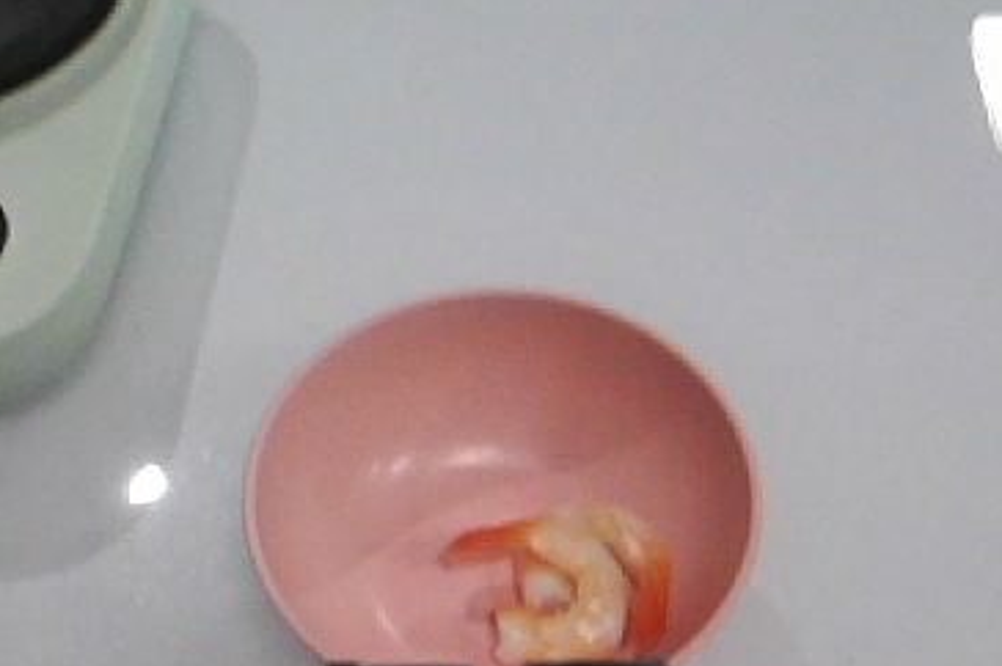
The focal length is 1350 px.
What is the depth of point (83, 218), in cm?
40.9
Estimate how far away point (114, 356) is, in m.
0.451
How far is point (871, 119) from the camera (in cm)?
51.9
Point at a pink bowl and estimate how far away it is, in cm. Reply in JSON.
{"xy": [466, 411], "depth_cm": 40.9}
